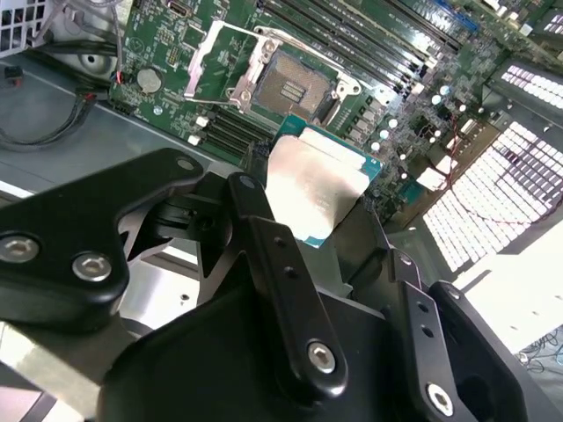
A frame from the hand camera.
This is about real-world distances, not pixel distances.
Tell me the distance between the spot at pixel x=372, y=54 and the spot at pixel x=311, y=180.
Around 18.2cm.
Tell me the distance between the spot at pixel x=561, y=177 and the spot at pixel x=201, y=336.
Around 26.0cm.
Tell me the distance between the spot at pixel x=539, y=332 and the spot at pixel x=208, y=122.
Around 58.9cm.
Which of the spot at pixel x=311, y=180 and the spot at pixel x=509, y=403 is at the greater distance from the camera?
The spot at pixel x=311, y=180.
